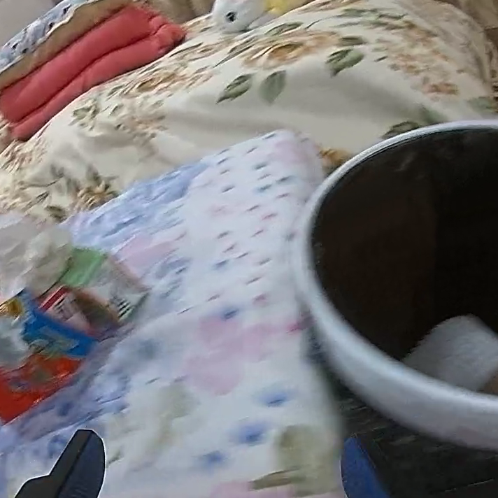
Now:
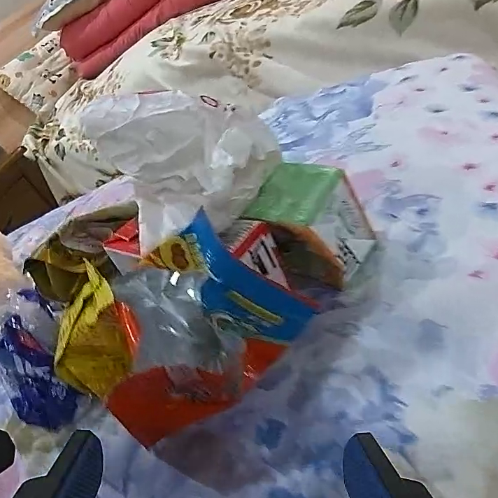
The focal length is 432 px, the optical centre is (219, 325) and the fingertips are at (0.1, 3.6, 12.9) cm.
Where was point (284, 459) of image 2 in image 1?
[67, 422]
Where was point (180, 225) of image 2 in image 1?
[18, 290]
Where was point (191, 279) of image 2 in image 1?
[21, 321]
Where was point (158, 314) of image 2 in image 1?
[6, 341]
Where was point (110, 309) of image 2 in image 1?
out of view
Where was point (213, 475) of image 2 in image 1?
[33, 434]
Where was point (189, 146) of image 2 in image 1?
[19, 245]
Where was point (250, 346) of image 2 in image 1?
[59, 360]
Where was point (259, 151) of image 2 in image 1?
[53, 247]
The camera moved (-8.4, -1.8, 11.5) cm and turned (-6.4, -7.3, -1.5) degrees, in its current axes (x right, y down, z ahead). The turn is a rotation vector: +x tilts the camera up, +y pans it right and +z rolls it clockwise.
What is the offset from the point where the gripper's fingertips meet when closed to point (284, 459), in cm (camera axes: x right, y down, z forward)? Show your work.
Same point in image 1: (67, 422)
Lens distortion: too large to triangulate
Estimated depth ≈ 14.6 cm
Right of the camera ≈ 2.3 cm
Down from the camera ≈ 4.7 cm
From the fingertips = (right, down, depth) - fingertips = (2.3, 4.7, 14.6) - (0.1, 3.6, 12.9) = (2.2, 1.1, 1.7) cm
If I closed now, would that point be between the fingertips? maybe
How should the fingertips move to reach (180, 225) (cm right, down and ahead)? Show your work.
Same point in image 1: (18, 290)
Lens distortion: too large to triangulate
Estimated depth ≈ 15.7 cm
Right of the camera = (x - centre x) · depth / focal length = (180 - 219) · 15.7 / 432 = -1.4 cm
Down from the camera = (y - centre y) · depth / focal length = (225 - 325) · 15.7 / 432 = -3.6 cm
From the fingertips = (right, down, depth) - fingertips = (-1.4, -3.6, 15.7) - (0.1, 3.6, 12.9) = (-1.5, -7.2, 2.8) cm
If I closed now, would that point be between the fingertips? no
